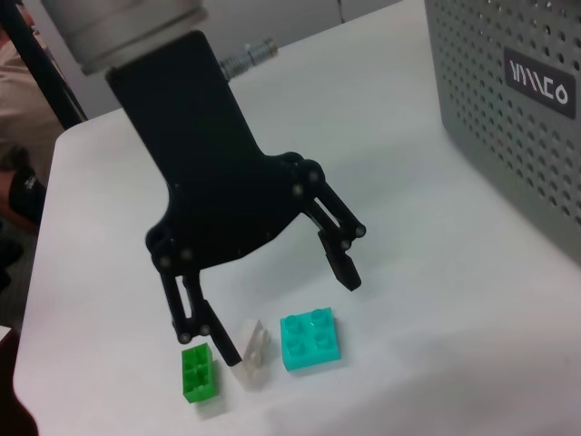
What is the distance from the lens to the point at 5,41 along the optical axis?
4.199 ft

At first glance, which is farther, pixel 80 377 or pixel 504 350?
pixel 80 377

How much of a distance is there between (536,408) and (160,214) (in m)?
0.327

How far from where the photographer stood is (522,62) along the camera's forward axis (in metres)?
0.282

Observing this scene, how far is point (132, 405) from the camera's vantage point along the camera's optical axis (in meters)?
0.325

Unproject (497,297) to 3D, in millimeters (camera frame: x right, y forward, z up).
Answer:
(114, 313, -44)

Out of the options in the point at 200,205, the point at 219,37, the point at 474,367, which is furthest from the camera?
the point at 219,37

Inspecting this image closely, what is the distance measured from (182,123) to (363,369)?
0.169 meters

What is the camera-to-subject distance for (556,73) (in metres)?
0.259

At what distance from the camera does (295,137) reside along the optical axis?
51.2 centimetres

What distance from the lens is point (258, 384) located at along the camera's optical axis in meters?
0.311

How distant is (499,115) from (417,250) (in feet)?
0.316

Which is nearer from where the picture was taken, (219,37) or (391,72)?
(391,72)

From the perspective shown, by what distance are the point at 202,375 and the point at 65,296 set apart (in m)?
0.165

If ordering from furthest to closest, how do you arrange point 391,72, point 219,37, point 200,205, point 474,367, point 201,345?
point 219,37, point 391,72, point 201,345, point 474,367, point 200,205

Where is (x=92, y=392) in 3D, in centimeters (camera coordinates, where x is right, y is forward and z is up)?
(-12.5, 34.1, -10.6)

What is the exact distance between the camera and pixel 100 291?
41.6cm

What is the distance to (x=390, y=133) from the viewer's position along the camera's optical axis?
472 millimetres

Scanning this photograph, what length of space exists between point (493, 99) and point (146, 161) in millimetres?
352

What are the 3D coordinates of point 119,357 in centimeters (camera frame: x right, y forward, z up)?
(-11.4, 35.8, -8.8)

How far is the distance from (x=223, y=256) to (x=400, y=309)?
134 mm

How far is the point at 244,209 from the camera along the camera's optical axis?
229 millimetres

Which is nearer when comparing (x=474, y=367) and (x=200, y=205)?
(x=200, y=205)
